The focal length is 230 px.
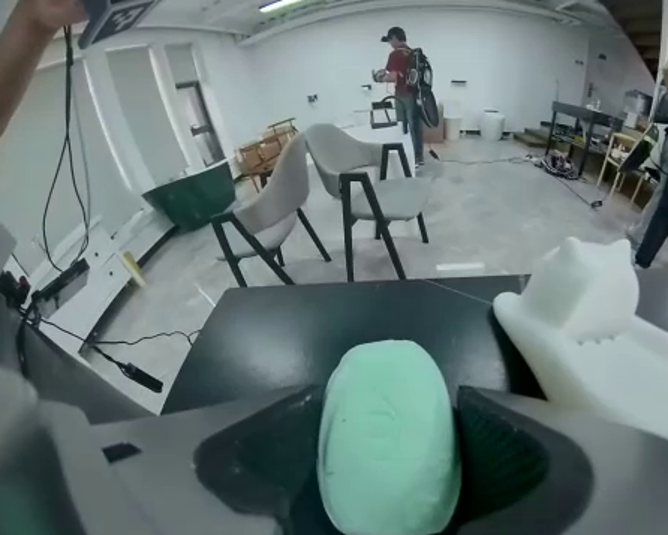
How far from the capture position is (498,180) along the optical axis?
6.164 feet

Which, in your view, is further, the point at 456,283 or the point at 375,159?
the point at 375,159

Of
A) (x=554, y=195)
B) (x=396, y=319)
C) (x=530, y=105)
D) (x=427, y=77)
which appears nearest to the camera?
(x=396, y=319)

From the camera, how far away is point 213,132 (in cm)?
355.7

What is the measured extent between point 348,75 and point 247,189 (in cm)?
292.6

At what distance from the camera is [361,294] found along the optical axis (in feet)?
0.56

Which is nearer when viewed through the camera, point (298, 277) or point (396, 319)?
point (396, 319)

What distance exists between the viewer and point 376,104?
2.49 m

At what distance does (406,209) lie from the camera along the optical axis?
36.54 inches

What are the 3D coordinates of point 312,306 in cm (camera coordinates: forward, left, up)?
(17.8, 1.8, -3.0)

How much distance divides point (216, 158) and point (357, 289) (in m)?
4.72

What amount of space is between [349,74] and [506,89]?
308.7cm

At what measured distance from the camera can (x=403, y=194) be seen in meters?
1.04

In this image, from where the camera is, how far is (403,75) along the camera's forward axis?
186.7 centimetres

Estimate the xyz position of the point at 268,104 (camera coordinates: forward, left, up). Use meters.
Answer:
(4.256, 1.518, 3.379)

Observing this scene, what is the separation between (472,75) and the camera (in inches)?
116.55

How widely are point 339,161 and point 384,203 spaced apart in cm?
33.8

